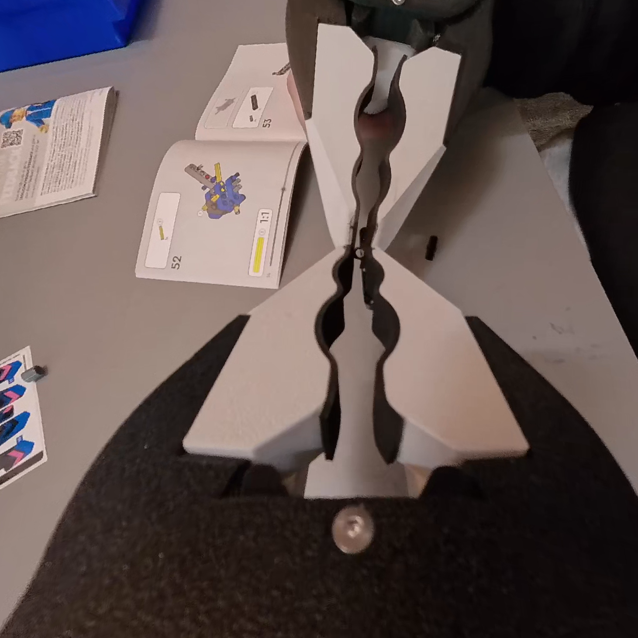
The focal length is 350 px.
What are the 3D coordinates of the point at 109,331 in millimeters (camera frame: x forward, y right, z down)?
(244, -133, 6)

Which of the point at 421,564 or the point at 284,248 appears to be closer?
the point at 421,564

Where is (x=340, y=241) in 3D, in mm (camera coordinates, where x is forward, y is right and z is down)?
(152, 10, -35)

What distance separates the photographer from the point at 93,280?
0.263 metres

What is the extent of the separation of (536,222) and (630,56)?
0.533 ft

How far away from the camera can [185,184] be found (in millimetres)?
254

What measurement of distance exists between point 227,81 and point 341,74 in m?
0.232

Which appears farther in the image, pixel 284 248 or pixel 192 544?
pixel 284 248

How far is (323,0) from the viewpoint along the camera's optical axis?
0.450 feet

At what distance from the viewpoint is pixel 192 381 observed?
0.082m

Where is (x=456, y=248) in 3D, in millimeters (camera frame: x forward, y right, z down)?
(211, 87, -46)

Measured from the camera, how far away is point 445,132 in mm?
141

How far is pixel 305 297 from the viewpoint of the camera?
0.105 m

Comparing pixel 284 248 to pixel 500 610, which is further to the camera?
pixel 284 248

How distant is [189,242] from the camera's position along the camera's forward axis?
0.247 metres

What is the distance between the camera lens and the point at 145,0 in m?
0.408

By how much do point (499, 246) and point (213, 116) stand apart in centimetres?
25.5

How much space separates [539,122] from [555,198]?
1271 mm

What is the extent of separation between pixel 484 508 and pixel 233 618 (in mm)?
36

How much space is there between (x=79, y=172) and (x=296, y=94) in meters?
0.197

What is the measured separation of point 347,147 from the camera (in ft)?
0.467
